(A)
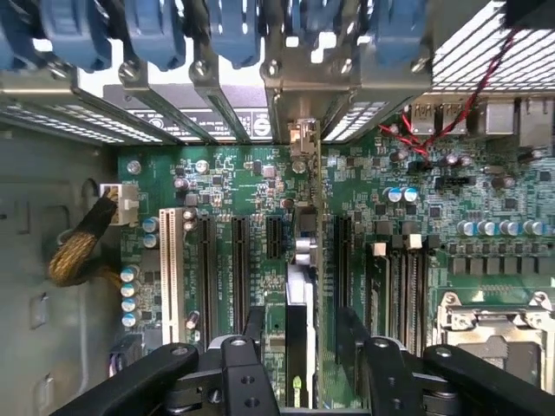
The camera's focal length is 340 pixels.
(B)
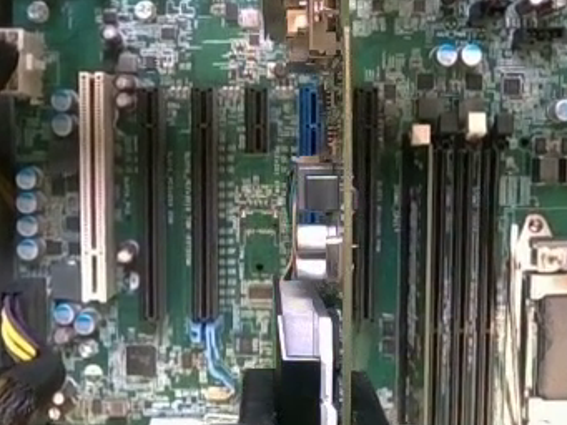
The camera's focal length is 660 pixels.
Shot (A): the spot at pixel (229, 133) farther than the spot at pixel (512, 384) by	88 mm.
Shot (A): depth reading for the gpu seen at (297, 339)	143 mm.
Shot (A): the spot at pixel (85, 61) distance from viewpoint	88 mm.
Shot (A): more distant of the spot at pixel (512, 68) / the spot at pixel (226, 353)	The spot at pixel (512, 68).
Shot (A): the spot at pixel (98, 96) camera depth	106 mm.
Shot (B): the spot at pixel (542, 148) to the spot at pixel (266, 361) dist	135 mm.
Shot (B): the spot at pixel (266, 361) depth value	262 mm.
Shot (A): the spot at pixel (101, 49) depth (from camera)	88 mm.
